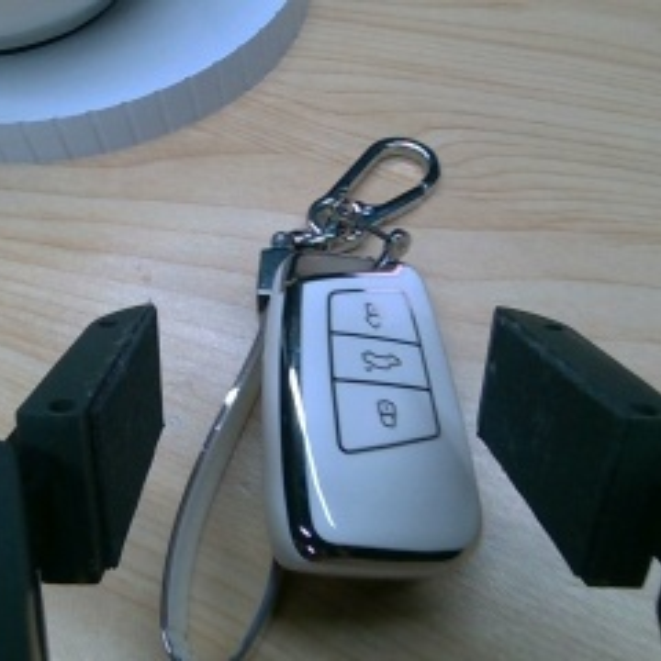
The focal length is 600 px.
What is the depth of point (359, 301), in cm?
12.1
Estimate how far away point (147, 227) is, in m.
0.165
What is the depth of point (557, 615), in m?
0.112
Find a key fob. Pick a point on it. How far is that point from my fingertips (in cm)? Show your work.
Where the fingertips would meet: at (321, 365), depth ~ 11.2 cm
Key fob: at (370, 488), depth ~ 10.0 cm
Ahead = object depth - fingertip depth = 10.0 - 11.2 = -1.2 cm
Right of the fingertips ~ 0.7 cm
Down from the fingertips ~ 2.0 cm
Straight-line distance = sqrt(ahead**2 + right**2 + down**2) = sqrt((-1.2)**2 + 0.7**2 + 2.0**2) = 2.4 cm
